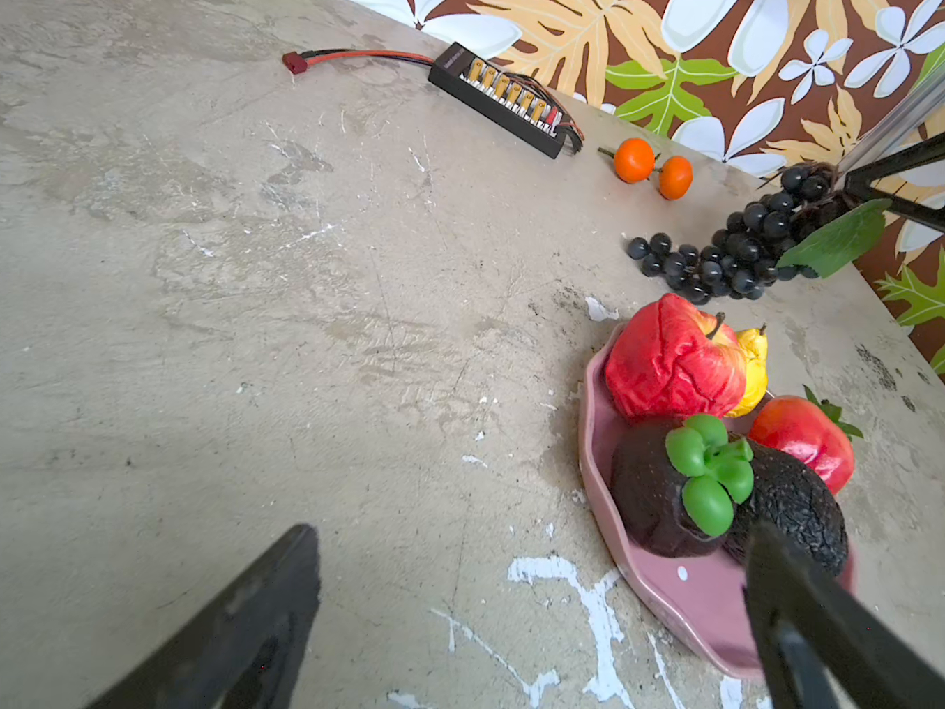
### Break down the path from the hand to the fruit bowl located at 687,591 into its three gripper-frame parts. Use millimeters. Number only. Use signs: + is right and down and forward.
(77, 144, 83)

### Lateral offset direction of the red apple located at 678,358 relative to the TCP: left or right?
right

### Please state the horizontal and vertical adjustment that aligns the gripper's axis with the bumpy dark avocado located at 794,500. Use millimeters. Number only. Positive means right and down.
(129, 104)

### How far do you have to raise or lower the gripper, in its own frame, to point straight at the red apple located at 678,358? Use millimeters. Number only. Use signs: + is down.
53

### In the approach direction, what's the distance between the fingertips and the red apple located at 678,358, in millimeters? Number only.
141

